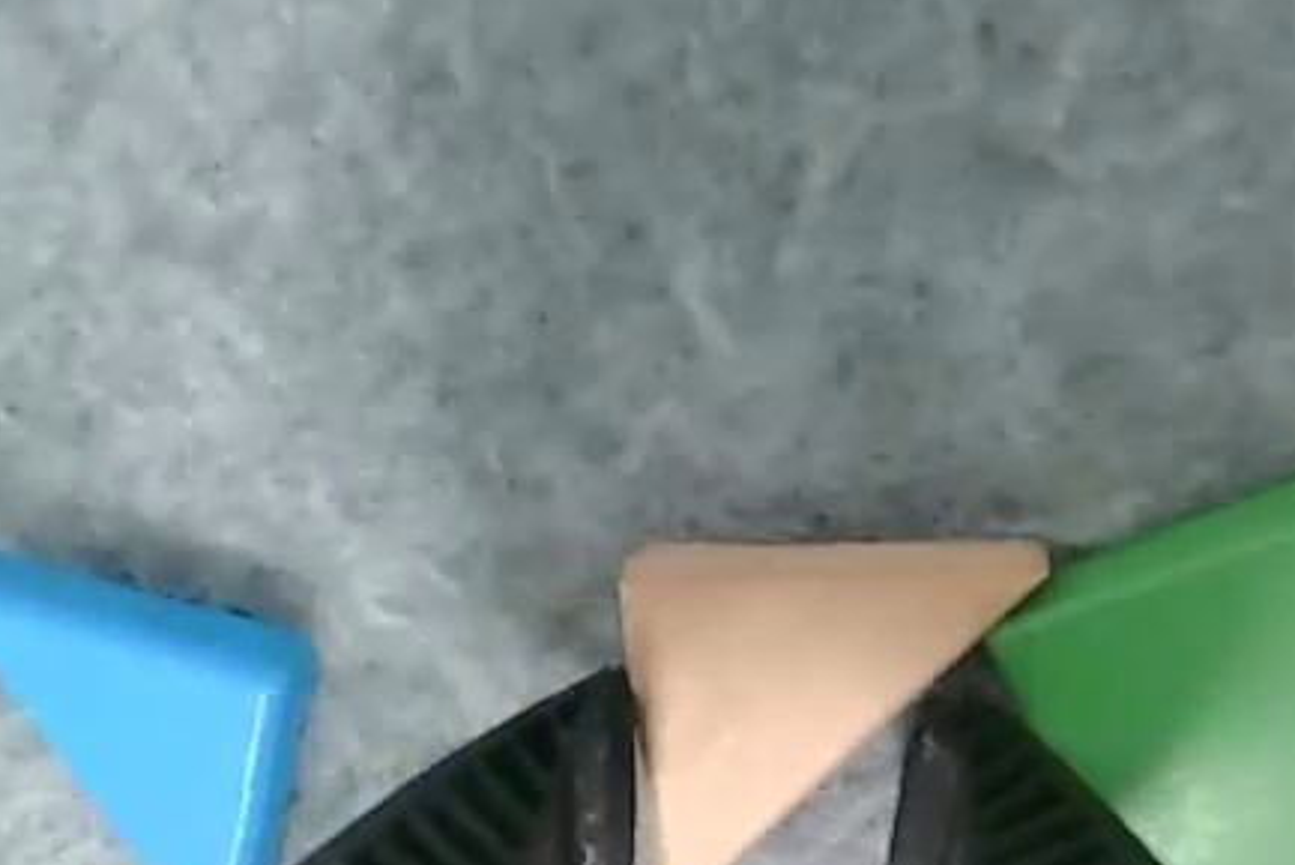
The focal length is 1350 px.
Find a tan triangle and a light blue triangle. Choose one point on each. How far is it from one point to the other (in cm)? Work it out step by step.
Tan triangle: at (785, 686), depth ≈ 11.0 cm
Light blue triangle: at (160, 698), depth ≈ 12.3 cm
Gap across the image ≈ 5.6 cm
Depth gap = 12.3 − 11.0 = 1.3 cm
Total distance = √(gap across the image² + depth gap²) = √(5.6² + 1.3²) = 5.7 cm
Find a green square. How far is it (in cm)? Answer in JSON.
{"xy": [1278, 698], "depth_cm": 10.7}
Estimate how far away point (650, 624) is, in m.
0.11
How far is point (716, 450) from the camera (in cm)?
11.6
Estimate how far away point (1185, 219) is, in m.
0.10
